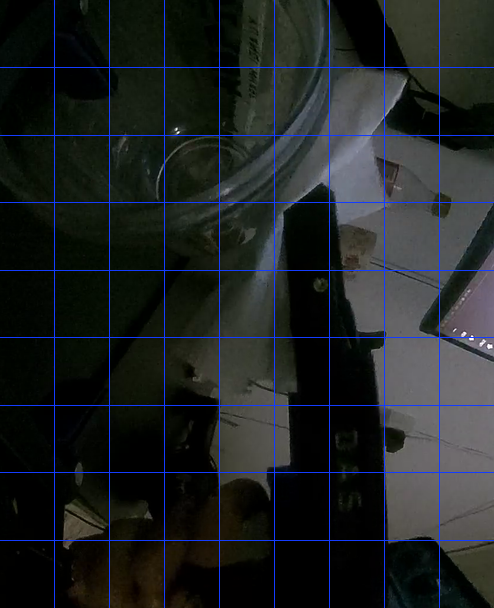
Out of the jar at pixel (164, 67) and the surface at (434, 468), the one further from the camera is the surface at (434, 468).
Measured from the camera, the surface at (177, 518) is 15.8 cm away.
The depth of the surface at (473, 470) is 117.9 cm.
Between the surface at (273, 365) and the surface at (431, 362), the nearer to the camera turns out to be the surface at (273, 365).
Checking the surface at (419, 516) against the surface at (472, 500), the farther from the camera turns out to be the surface at (419, 516).
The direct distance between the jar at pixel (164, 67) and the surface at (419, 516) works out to 188.7 cm.
